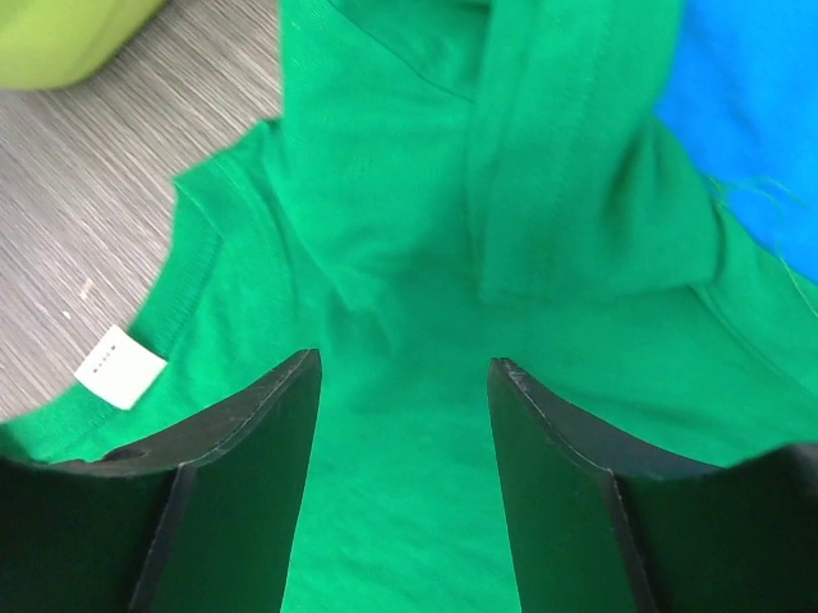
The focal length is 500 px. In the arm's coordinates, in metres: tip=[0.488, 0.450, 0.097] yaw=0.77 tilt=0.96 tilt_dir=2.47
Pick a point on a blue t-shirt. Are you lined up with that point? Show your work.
Blue t-shirt: pixel (754, 115)
Where the gripper would land if lowered straight down: (427, 360)
Gap right in the image ≈ 0.104 m
Gap up in the image ≈ 0.076 m
Image right, in the arm's axes = (cos(yaw), sin(yaw)) = (cos(0.77), sin(0.77)) = (0.718, 0.696)
Image up, in the arm's axes = (-sin(yaw), cos(yaw)) = (-0.696, 0.718)
Move = gap right × image right + gap up × image up = 0.104 × (0.718, 0.696) + 0.076 × (-0.696, 0.718) = (0.022, 0.127) m
New position = tip + move = (0.488, 0.450) + (0.022, 0.127) = (0.510, 0.577) m
Distance to move = √(0.022² + 0.127²) = 0.129 m
Lined up (within 0.02 m)? 0.129 ≥ 0.02, so no
